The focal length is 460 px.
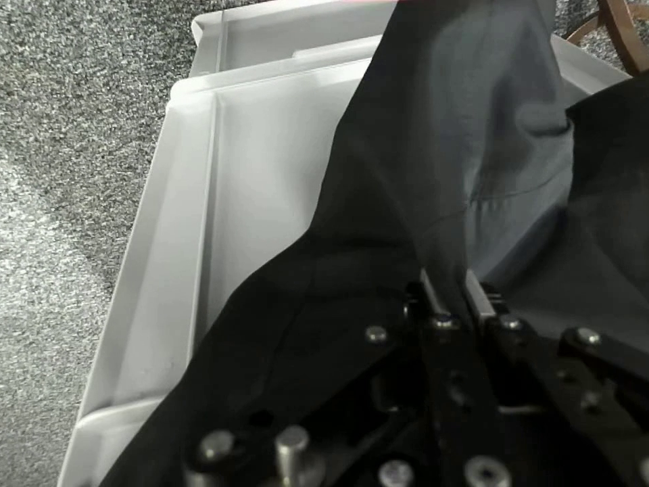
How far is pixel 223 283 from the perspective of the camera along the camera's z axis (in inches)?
10.22

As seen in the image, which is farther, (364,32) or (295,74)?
(364,32)

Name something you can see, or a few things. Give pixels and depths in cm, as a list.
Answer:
- grey plastic box (263, 156): 36.8 cm

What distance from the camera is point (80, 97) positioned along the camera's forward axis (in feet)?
2.490

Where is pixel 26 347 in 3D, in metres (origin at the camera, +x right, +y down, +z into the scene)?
(-0.666, 0.234, 1.093)

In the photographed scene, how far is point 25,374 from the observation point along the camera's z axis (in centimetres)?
114.9

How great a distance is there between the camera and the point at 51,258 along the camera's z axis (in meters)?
0.948

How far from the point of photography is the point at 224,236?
0.962 feet

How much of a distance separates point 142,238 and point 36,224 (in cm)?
73.3

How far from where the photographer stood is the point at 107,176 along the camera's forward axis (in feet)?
2.797

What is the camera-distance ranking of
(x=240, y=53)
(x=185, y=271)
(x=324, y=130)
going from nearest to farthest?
(x=185, y=271), (x=324, y=130), (x=240, y=53)

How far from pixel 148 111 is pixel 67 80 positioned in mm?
118

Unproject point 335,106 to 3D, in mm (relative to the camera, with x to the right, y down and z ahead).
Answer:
(11, -125, 421)

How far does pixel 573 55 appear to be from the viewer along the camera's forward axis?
0.404m

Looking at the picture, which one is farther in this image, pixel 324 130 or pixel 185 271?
pixel 324 130

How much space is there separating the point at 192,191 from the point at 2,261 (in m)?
0.807

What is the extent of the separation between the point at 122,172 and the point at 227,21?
0.334 m

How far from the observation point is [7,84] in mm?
735
